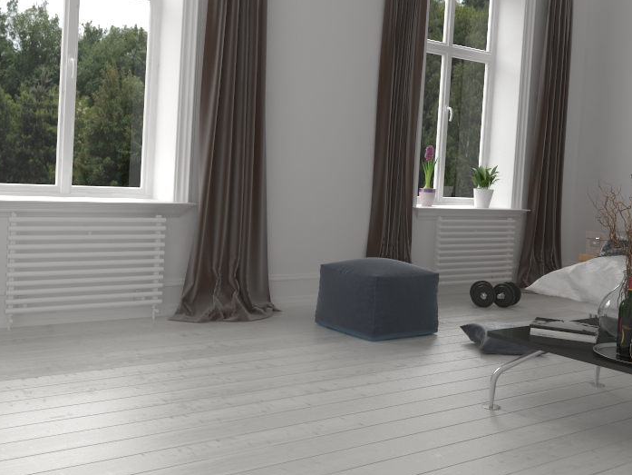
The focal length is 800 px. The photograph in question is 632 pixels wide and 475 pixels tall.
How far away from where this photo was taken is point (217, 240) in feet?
15.9

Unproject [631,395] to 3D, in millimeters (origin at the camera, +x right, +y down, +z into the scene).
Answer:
(1424, 710, 3648)

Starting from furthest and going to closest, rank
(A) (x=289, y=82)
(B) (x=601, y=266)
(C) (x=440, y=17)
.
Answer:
(C) (x=440, y=17) > (A) (x=289, y=82) > (B) (x=601, y=266)

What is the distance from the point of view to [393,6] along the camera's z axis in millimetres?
5610

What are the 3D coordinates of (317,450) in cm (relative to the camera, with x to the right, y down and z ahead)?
(1, 71, 274)

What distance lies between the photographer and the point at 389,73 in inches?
222

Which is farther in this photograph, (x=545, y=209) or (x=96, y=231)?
(x=545, y=209)

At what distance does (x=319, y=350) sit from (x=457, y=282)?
2.34m

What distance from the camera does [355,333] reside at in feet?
14.8

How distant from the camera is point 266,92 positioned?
513 centimetres

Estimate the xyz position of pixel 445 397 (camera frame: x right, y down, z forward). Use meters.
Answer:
(0.55, 0.68, 3.45)

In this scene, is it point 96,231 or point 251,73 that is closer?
point 96,231

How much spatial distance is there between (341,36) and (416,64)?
66 centimetres

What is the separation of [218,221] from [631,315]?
2.61 m

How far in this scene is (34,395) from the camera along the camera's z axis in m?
3.16

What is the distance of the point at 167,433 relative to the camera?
2.81 m

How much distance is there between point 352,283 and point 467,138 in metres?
2.79

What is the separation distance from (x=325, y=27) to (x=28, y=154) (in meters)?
2.08

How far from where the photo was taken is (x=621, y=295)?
10.6 ft

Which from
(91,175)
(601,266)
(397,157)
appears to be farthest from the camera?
(397,157)

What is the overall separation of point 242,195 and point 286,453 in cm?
244

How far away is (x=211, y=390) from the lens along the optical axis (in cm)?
335
